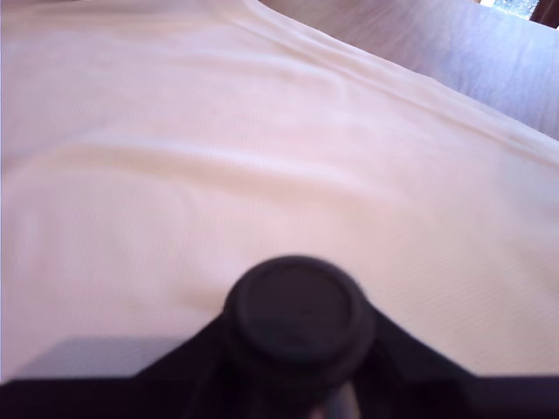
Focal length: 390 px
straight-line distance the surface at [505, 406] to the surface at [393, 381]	3.2 centimetres.
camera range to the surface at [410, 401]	7.4 centimetres.
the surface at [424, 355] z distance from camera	8.6 centimetres.
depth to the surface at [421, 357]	8.5 centimetres.
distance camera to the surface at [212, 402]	8.6 centimetres.
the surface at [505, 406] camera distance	5.2 centimetres.
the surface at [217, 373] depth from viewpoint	8.8 centimetres.
